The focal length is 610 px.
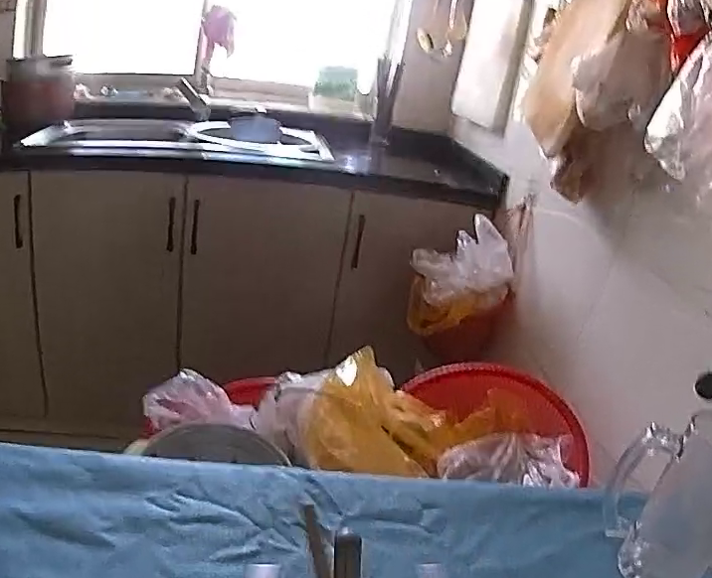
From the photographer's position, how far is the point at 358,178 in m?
1.358

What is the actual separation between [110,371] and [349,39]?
1214 millimetres

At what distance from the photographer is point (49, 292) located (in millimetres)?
1358

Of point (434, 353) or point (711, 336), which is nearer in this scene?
point (711, 336)

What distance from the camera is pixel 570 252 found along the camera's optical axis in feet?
3.511

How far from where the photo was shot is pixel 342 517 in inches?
18.32

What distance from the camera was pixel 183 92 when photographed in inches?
66.49

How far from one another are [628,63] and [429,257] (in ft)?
2.022

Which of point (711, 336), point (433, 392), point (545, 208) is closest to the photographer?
point (711, 336)

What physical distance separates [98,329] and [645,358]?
1211 mm

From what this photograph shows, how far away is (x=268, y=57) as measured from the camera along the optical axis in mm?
1821

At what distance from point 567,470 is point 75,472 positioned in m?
0.654

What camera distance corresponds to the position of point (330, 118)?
1.824m

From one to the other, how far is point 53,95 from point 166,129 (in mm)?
359

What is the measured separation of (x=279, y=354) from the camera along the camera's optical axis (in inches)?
59.33

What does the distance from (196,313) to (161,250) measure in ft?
0.587

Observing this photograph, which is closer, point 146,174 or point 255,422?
point 255,422

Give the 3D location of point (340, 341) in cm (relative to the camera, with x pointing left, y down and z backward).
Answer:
(3.8, 12.9, -151.1)

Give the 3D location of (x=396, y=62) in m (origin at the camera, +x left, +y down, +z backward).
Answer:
(-0.117, -0.678, -1.723)

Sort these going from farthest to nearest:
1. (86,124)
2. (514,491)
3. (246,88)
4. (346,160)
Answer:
(246,88) > (86,124) > (346,160) > (514,491)

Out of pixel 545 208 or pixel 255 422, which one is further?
pixel 545 208

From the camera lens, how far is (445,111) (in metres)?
1.800

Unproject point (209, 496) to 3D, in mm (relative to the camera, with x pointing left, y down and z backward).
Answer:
(118, 163, -459)
